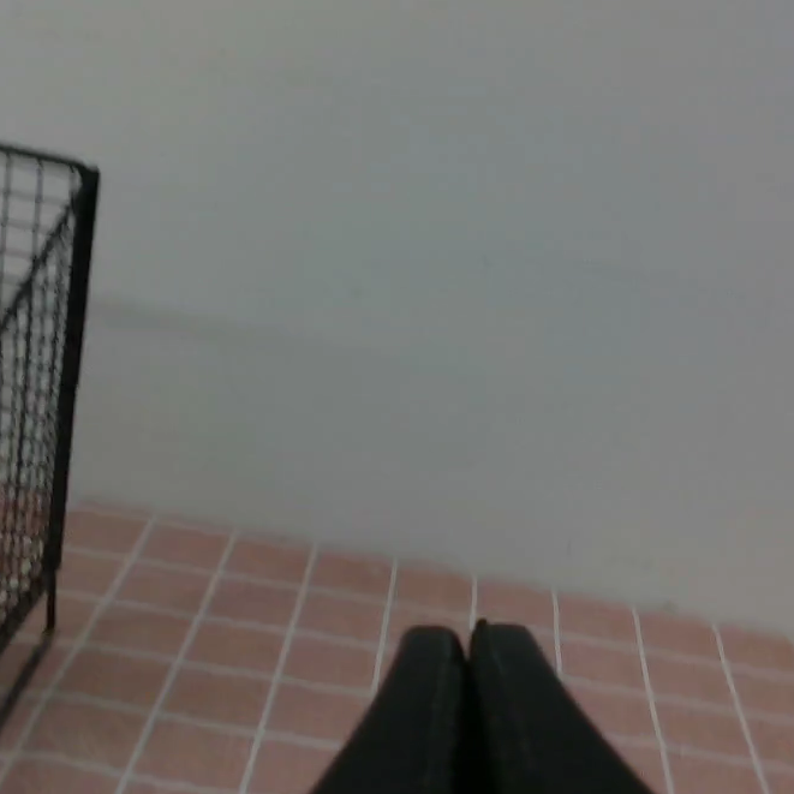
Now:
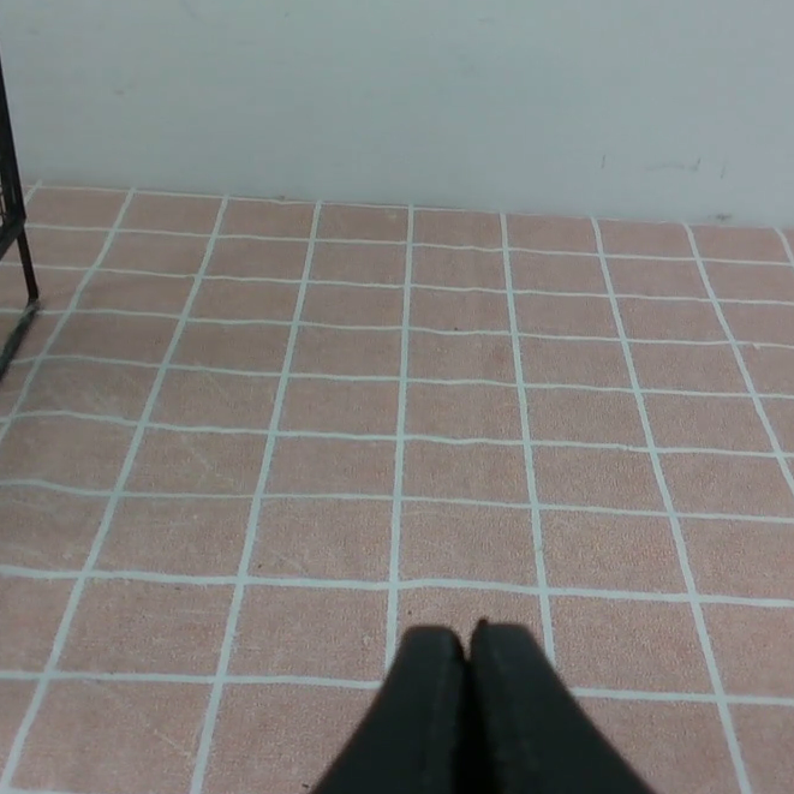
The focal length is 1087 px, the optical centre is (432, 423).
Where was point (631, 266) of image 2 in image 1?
[581, 649]
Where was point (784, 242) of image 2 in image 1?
[718, 640]
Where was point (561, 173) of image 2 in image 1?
[529, 551]
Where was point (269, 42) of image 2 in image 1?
[292, 416]
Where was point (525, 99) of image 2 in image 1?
[504, 488]
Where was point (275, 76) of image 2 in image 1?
[293, 441]
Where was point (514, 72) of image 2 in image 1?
[497, 467]
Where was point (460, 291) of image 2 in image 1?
hidden
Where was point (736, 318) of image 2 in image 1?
[667, 719]
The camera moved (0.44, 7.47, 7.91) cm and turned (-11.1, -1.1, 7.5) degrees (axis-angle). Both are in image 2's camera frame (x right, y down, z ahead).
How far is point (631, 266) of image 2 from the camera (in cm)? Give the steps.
In image 1: (581, 649)
Lens distortion: small
With the camera's turn undone = (581, 649) rotated by (11.1, 1.1, -7.5) degrees = (613, 414)
Parallax in y = 414 − 266 = 148 px
Pixels from centre = 414 − 423 = -9 px
Depth = (focal length × move down − pixels from centre × move ahead) / parallax = (1087 × 7.47 − (-9) × 7.91) / 148 = (8119.89 − (-71.19)) / 148 = 8191.08 / 148 = 55.3 cm
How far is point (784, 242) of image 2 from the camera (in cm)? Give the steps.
In image 1: (718, 640)
Lens distortion: small
With the camera's turn undone = (718, 640) rotated by (11.1, 1.1, -7.5) degrees = (748, 388)
Parallax in y = 388 − 242 = 146 px
Pixels from centre = 388 − 423 = -35 px
Depth = (focal length × move down − pixels from centre × move ahead) / parallax = (1087 × 7.47 − (-35) × 7.91) / 146 = (8119.89 − (-276.85)) / 146 = 8396.74 / 146 = 57.5 cm
